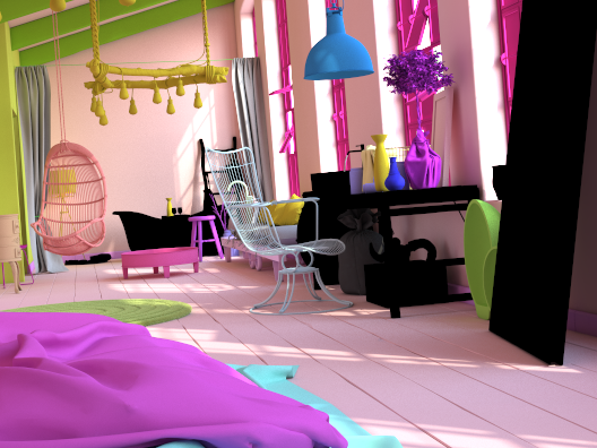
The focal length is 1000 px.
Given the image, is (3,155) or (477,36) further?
(3,155)

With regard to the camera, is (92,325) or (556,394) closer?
(92,325)

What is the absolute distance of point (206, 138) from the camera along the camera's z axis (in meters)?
15.5

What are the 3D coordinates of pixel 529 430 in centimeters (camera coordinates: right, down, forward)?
(78, 70, 351)

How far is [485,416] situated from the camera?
3.74 meters

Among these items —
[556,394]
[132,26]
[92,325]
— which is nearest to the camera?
[92,325]

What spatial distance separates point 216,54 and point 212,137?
4.24 ft

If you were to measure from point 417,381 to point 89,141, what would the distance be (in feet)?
37.6

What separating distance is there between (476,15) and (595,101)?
5.52ft

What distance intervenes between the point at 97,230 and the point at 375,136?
18.6ft

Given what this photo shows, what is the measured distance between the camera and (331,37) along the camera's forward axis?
737 centimetres

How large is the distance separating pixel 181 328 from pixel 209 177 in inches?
353

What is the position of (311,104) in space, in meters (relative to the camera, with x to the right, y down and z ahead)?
(0.14, -1.32, 11.09)

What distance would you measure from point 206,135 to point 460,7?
9.11m

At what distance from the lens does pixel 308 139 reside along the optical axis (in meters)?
11.4

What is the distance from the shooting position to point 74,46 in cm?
1488

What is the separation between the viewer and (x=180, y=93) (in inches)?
425

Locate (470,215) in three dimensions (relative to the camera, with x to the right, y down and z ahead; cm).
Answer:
(107, -6, 635)

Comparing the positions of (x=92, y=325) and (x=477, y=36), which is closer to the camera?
(x=92, y=325)

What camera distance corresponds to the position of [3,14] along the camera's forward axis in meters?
10.8

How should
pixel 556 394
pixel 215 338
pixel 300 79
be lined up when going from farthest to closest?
1. pixel 300 79
2. pixel 215 338
3. pixel 556 394

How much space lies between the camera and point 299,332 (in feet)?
20.3

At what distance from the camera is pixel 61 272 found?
13.1 meters
